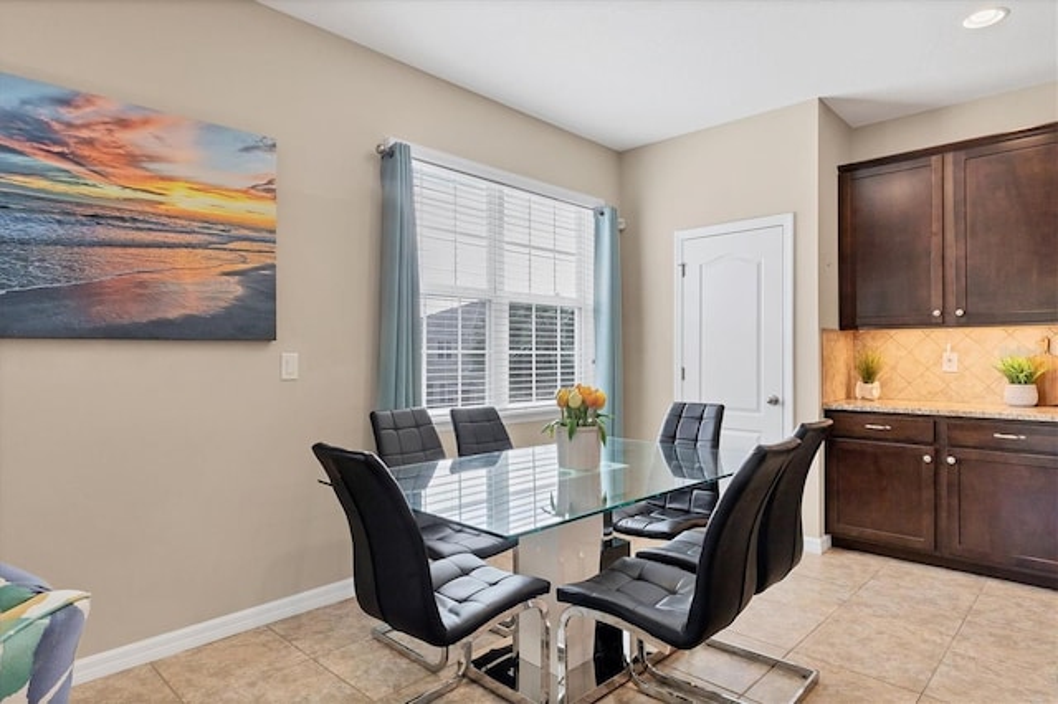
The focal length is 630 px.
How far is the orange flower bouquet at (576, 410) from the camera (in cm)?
262.1
